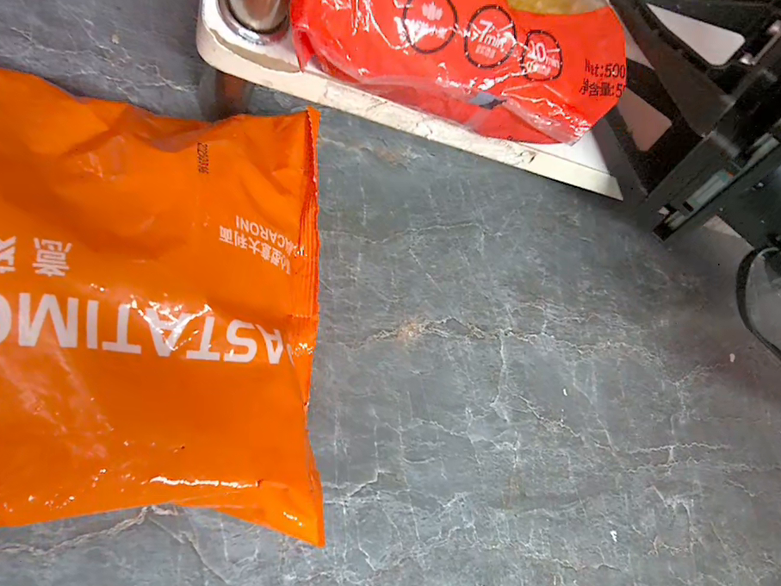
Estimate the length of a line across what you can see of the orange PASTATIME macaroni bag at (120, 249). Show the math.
Actual size ≈ 15.2 cm
Edge pixels: (115, 510), (124, 105)
Apparent size = √((124 − 115)² + (510 − 105)²) = 405 px
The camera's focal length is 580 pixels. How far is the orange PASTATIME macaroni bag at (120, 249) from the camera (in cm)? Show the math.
Distance = focal length × actual size ÷ apparent size = 580 × 15.2 ÷ 405 = 21.8 cm
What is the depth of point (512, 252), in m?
0.361
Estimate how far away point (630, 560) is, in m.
0.335
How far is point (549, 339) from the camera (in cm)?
35.4
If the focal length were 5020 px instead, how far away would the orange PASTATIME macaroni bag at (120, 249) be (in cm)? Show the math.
Distance = focal length × actual size ÷ apparent size = 5020 × 15.2 ÷ 405 = 188.4 cm
